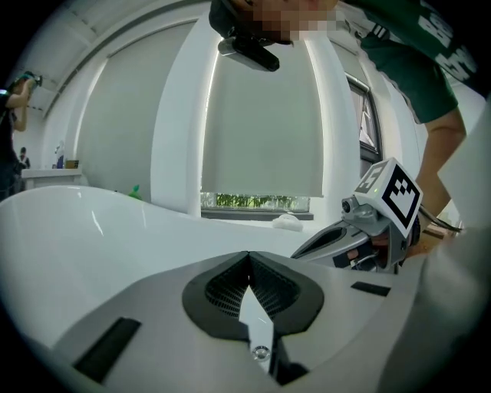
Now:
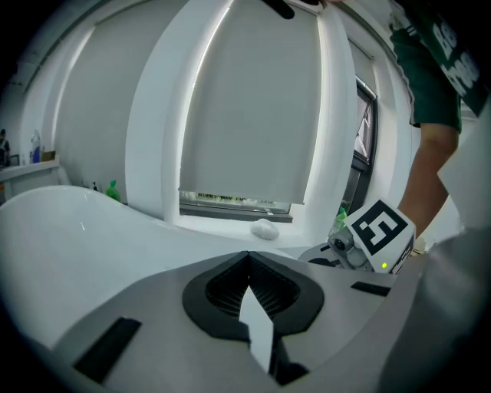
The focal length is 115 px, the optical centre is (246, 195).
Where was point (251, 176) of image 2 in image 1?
[268, 174]
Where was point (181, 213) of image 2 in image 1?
[202, 216]
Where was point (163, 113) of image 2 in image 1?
[187, 121]
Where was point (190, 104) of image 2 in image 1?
[208, 116]
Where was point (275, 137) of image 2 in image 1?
[285, 136]
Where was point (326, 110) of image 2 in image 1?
[326, 107]
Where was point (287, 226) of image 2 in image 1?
[309, 222]
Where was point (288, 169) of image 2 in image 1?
[302, 164]
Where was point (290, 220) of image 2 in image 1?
[311, 217]
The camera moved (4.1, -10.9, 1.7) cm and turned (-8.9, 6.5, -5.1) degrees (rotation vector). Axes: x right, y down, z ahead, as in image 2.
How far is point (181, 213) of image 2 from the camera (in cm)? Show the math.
Same point in image 1: (202, 216)
Lens distortion: too large to triangulate
Estimated depth ≈ 71.8 cm
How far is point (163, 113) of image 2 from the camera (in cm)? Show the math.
Same point in image 1: (187, 121)
Lens distortion: too large to triangulate
Estimated depth ≈ 32.4 cm
